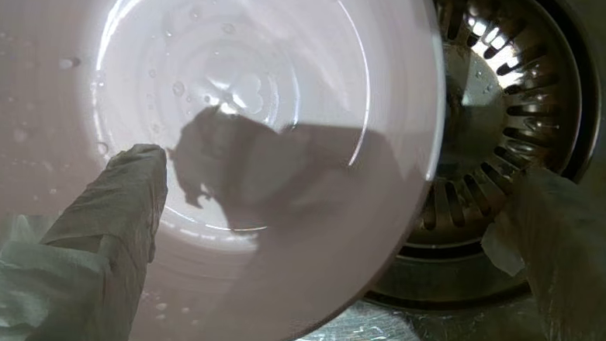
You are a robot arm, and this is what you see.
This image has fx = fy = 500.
Work out how far point <243, 1> is from the camera's viewpoint. 141 millimeters
Let me know the depth of point <443, 267>. 149 millimeters
Report the depth value at point <220, 230>. 152 millimeters
Distance of point <195, 184> relative to point <220, 230>? 16 millimeters
Depth reading at point <510, 282>? 147 millimeters
